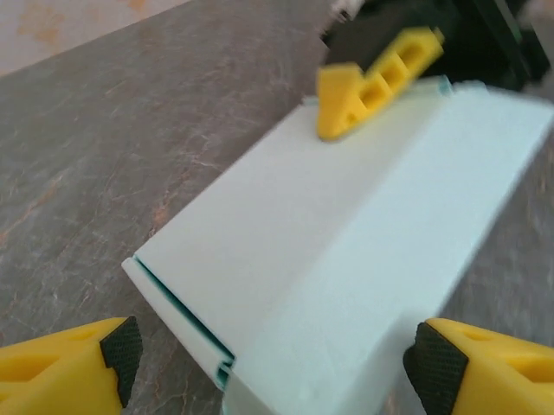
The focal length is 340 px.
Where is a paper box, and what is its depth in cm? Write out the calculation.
Pixel: (346, 234)
Edge pixels: (208, 375), (519, 96)
Span in pixels = √((519 − 208)² + (375 − 96)²) = 418 px
True span ≈ 16.0 cm
Depth = focal length × true span / span in pixels = 340 × 16.0 / 418 = 13.0 cm
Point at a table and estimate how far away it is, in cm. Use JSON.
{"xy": [96, 147], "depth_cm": 30.7}
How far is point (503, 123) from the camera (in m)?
0.132
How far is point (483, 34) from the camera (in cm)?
16.3
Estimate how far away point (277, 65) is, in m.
0.401
